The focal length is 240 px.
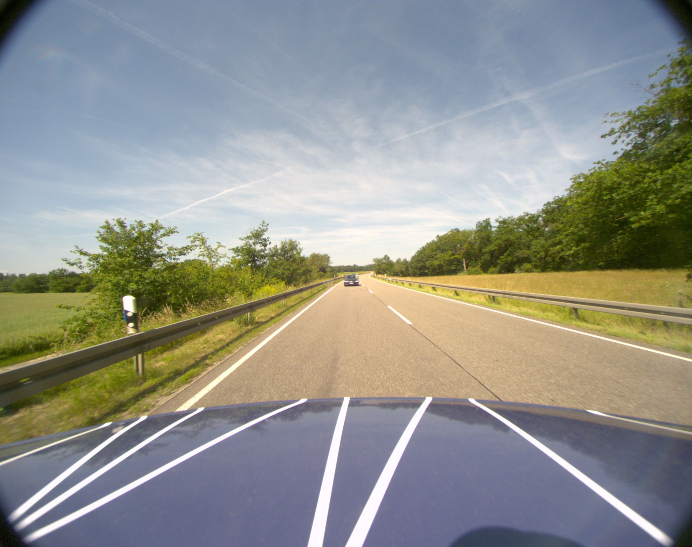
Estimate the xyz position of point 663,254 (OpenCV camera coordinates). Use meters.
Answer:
(55.13, -3.81, 42.37)

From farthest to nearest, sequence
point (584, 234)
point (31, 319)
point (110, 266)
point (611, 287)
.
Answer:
point (611, 287), point (31, 319), point (110, 266), point (584, 234)

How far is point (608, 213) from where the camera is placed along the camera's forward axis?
7746 mm

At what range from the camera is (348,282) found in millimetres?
30007

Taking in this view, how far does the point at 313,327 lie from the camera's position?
7744mm

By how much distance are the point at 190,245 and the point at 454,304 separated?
1428 cm

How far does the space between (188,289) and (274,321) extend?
595 cm

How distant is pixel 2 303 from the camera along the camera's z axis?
110ft

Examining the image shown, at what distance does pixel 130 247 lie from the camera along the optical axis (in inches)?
389

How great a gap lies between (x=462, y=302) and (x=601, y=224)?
6.04 metres

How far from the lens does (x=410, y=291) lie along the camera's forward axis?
20.8 metres

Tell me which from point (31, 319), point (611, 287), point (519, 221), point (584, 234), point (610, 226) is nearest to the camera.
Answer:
point (610, 226)

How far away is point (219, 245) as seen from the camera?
1437 centimetres

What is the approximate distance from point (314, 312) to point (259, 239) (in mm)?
17164

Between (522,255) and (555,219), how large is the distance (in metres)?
16.3

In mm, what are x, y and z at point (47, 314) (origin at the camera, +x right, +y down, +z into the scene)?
(-29455, 3748, 23911)

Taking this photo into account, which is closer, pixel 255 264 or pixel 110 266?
pixel 110 266

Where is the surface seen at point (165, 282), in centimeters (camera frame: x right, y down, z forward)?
(-781, 29, 1046)

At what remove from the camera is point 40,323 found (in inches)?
736

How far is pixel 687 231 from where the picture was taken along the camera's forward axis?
7636 mm

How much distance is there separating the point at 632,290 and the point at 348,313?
97.7ft

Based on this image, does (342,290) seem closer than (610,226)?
No

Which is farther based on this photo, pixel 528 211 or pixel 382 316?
pixel 528 211
